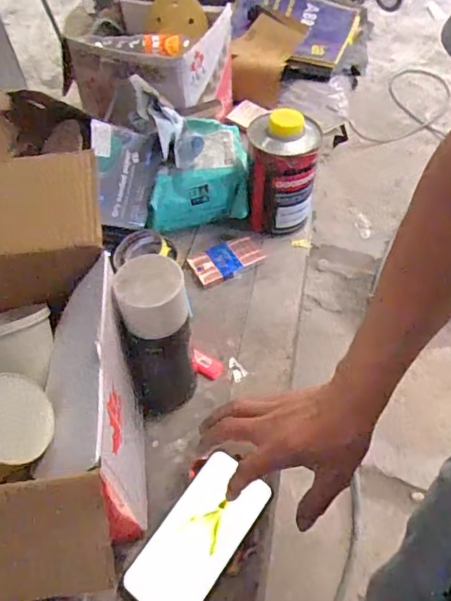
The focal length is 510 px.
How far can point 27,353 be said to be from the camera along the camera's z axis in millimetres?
477

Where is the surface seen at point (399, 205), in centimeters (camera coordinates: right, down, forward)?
(60.9, -33.4, 177.8)

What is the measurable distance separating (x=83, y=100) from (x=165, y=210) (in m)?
0.296

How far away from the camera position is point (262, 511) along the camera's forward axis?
19.86 inches

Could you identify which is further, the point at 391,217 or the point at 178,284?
the point at 391,217

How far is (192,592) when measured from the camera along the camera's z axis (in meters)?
0.467

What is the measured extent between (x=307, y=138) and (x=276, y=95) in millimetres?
348

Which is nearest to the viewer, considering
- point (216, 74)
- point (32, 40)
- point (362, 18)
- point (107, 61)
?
point (107, 61)

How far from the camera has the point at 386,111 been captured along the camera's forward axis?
83.87 inches

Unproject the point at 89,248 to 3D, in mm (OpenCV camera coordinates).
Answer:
(-127, -48, 468)

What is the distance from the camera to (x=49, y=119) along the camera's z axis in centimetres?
61.5

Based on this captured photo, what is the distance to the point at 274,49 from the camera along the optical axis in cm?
101.5

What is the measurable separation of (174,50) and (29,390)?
0.634 meters

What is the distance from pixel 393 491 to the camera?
130.4 centimetres

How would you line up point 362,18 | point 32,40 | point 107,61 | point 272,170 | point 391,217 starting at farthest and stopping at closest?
point 32,40 > point 391,217 > point 362,18 > point 107,61 > point 272,170

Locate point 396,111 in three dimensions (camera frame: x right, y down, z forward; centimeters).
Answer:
(72.3, -80.1, 212.9)

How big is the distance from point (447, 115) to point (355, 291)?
3.277ft

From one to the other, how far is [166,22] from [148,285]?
605 millimetres

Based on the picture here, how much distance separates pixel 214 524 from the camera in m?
0.501

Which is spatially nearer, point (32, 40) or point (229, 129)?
point (229, 129)

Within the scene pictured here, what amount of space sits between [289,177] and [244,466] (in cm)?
37.6

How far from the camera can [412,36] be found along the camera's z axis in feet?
7.821

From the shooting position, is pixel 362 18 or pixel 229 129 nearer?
pixel 229 129
